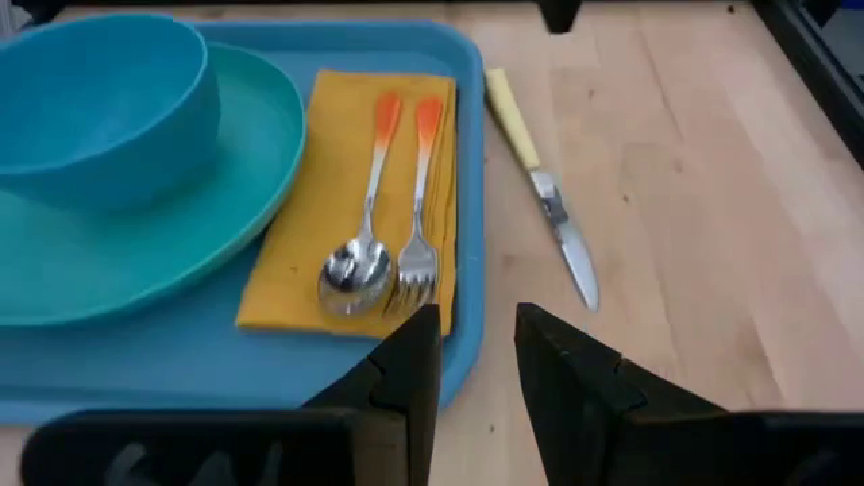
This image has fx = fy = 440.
Would moving the gripper left in the camera's view bring it closer to the knife at column 547, row 203?
no

Reading the photo right to left like a line of Arabic text, do you come to the blue bowl at column 101, row 95 after or before the photo's centre?
after

Suppose a pointer is wrongly resting on the knife at column 547, row 203 instead of the orange-handled spoon at column 354, row 272. To fix it, should it slide right or left in the picture?
left

Moving sideways at a steady speed, the blue bowl at column 101, row 95 would exit the picture slowest by heading which way, left or right?
right

Moving sideways, through which edge could the turquoise plate at column 137, row 257 leave the frame only after the longer trip: right or left?
right

